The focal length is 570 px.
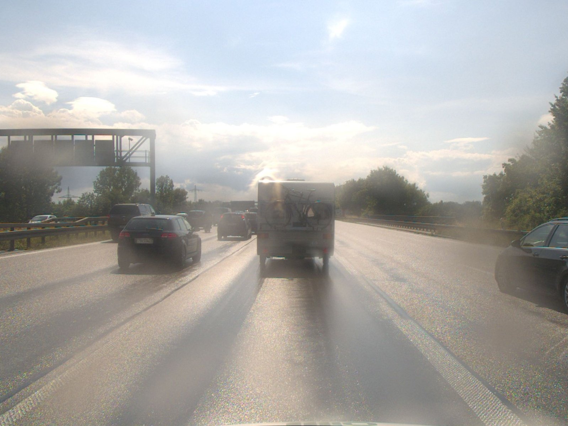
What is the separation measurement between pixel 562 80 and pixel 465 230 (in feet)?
30.5

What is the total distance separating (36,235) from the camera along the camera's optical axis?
23350mm

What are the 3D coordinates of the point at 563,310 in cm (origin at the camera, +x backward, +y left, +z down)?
(-902, -445, 148)

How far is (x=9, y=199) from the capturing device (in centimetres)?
6952

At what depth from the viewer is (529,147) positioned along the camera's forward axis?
3759cm

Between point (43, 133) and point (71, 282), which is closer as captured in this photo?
point (71, 282)

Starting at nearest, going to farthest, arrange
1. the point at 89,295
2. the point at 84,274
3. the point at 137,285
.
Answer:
the point at 89,295
the point at 137,285
the point at 84,274

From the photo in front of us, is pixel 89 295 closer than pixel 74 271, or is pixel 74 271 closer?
pixel 89 295

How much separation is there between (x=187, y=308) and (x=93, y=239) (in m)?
21.6

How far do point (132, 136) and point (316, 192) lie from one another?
36.3 m

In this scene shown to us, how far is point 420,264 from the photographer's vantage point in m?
17.1

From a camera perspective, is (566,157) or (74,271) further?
(566,157)

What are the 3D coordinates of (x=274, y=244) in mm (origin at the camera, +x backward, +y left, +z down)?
(-15499, 243, 803)

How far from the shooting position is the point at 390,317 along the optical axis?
846cm

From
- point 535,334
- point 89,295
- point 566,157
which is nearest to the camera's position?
point 535,334

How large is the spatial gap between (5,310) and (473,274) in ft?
34.0

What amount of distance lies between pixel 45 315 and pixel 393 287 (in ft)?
21.8

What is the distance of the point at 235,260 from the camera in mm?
18380

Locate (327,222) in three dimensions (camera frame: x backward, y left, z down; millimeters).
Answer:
(-15528, -1188, 255)

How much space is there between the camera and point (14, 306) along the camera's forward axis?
944cm

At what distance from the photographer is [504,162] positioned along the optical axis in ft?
161

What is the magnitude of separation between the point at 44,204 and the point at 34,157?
108ft

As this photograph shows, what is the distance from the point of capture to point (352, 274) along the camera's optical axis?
1395cm
